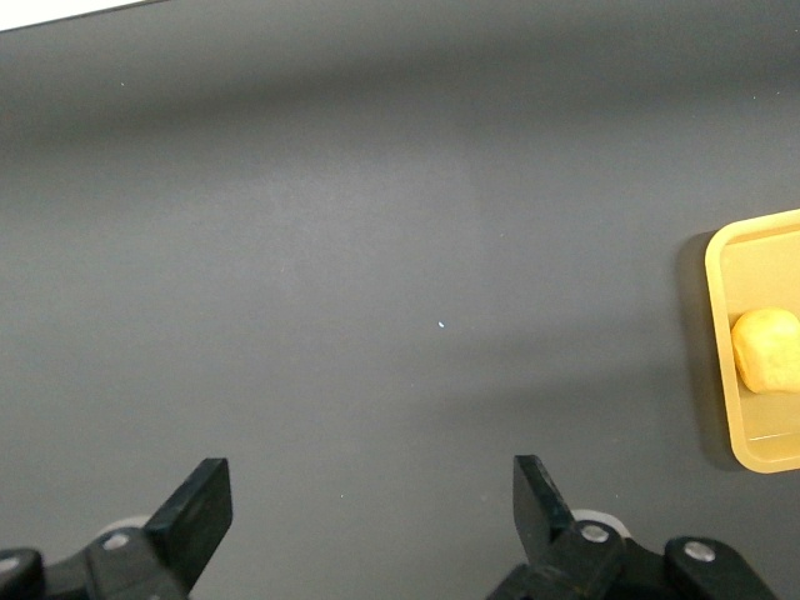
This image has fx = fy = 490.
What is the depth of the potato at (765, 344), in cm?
49.0
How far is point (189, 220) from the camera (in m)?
0.527
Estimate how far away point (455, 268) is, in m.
0.521
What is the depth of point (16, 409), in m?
0.558
